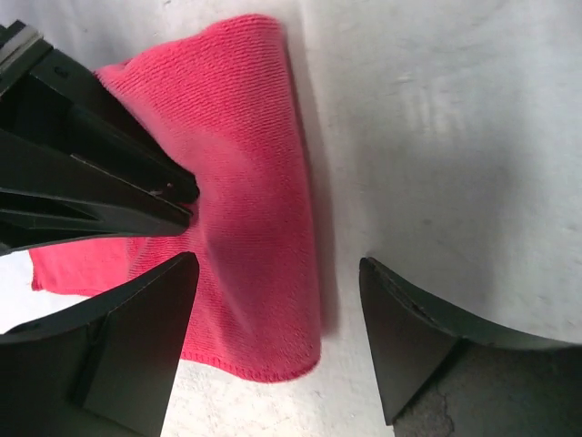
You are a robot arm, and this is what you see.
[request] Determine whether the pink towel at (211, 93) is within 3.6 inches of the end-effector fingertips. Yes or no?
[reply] yes
